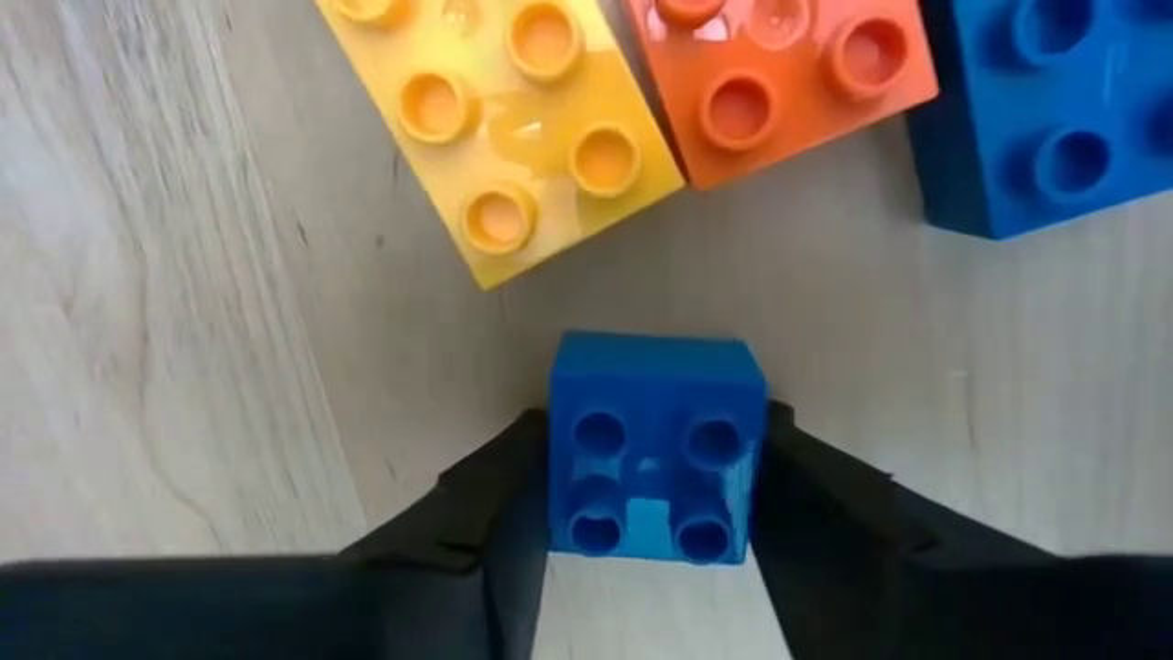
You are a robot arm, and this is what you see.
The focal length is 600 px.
**Question:** Suppose the small blue block at (653,472) gets packed so it sits right over the larger blue block at (1045,110). In the photo, does the small blue block at (653,472) move right or left?
[A] right [B] left
**Answer:** A

**Question:** If the yellow block at (504,120) were moved to the other side of the larger blue block at (1045,110), which way would it travel in the picture, right or left?
[A] left [B] right
**Answer:** B

